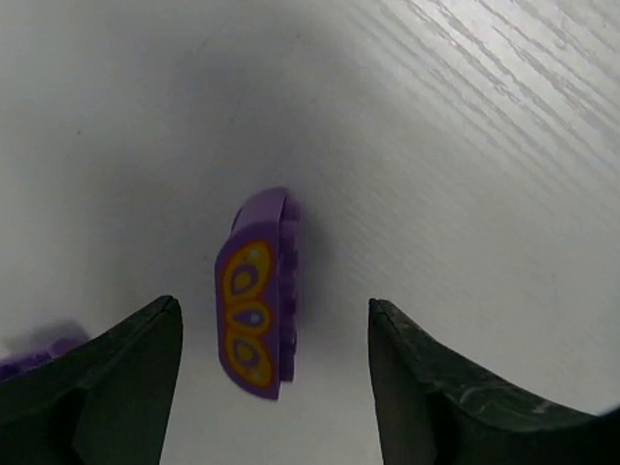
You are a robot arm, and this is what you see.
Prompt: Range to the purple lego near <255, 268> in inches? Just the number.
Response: 6.2

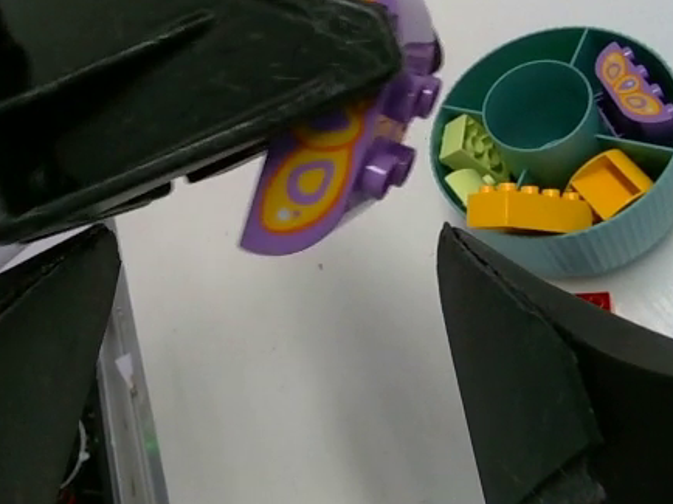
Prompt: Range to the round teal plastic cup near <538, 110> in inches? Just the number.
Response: 15.1

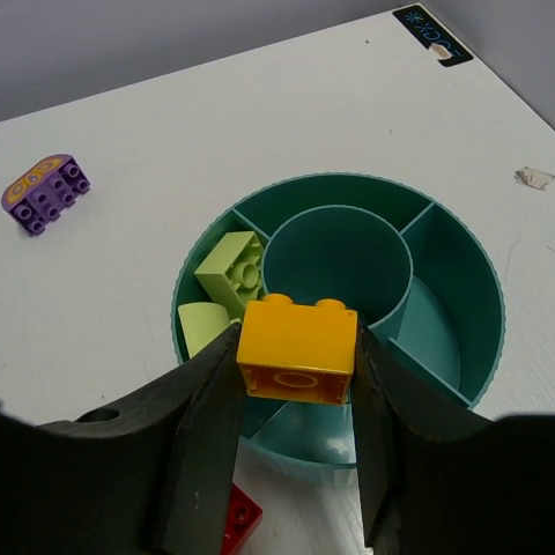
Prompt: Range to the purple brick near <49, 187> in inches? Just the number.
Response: 13.4

